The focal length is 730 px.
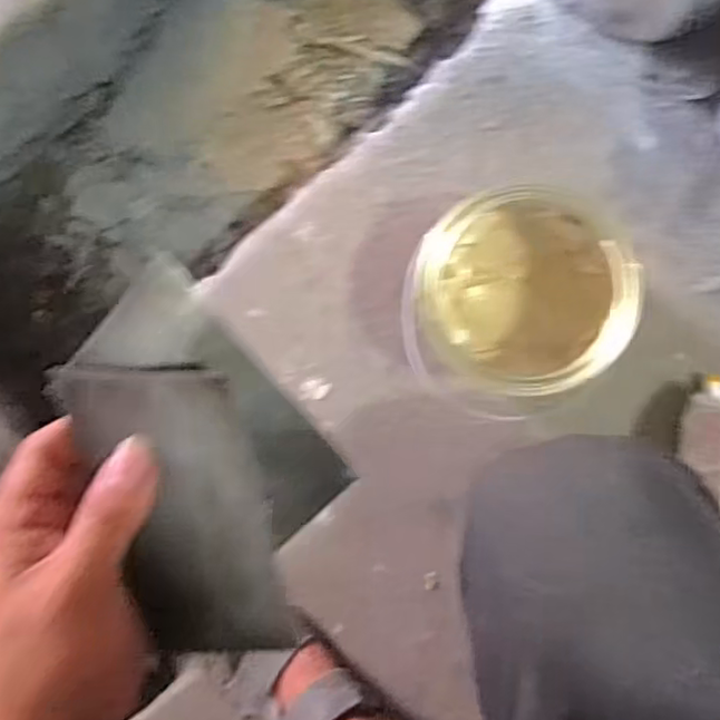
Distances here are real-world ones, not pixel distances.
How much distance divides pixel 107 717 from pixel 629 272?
1.420ft

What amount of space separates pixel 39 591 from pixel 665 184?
0.620 m

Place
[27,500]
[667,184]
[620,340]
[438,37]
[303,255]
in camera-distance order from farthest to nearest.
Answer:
[438,37] > [303,255] > [667,184] > [620,340] > [27,500]

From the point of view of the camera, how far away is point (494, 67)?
70.0 cm

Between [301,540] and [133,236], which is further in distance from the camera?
[133,236]

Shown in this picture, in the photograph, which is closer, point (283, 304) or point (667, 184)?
point (667, 184)

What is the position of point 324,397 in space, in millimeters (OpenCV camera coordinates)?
(-35, 38, 734)

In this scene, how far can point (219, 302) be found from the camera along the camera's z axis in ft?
2.467

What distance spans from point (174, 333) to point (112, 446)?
56 mm

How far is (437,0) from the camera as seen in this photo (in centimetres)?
95.7

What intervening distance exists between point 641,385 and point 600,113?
0.849ft

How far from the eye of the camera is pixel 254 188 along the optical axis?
1.008 meters

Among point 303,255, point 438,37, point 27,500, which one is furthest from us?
point 438,37

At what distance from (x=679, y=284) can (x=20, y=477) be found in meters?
0.588

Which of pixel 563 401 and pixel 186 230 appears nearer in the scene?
pixel 563 401

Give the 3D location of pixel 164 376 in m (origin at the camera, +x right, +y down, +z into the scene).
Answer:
(-0.077, 0.006, 0.286)

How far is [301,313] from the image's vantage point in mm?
743

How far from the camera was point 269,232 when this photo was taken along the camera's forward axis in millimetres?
750

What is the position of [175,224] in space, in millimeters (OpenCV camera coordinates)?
(-256, -188, 1010)

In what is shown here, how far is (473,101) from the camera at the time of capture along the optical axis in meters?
0.705

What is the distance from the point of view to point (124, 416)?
0.290 m

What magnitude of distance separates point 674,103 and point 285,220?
1.265ft

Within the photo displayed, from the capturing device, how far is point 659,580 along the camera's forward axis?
1.239 feet
